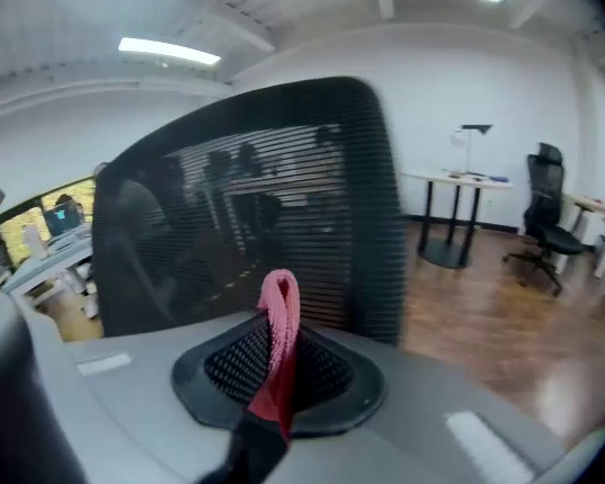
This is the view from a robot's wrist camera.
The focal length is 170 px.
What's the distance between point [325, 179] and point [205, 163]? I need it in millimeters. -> 124 mm
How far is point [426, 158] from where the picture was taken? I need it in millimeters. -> 1637 mm
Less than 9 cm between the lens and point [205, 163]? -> no
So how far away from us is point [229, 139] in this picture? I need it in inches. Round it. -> 5 in
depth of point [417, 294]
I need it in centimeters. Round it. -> 105 cm
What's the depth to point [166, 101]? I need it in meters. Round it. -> 1.83 m
